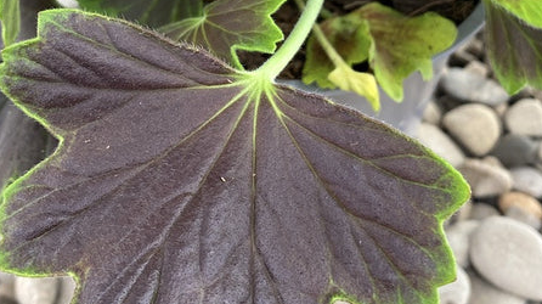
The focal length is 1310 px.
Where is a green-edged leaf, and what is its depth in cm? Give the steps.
Location: (208, 212)
Edges: (0, 84), (449, 281)
Size in the image = sqrt((449 - 0)^2 + (281 - 84)^2) = 490 px
Actual size: about 9.3 cm
Depth = focal length * actual size / size in the image = 1310 * 9.3 / 490 = 24.9 cm
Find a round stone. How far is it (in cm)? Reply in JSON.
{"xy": [515, 258], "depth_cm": 35.4}
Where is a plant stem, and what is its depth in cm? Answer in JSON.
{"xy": [304, 16], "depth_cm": 27.6}
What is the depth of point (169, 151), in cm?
25.4
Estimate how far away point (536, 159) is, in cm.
38.3
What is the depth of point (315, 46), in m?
0.31
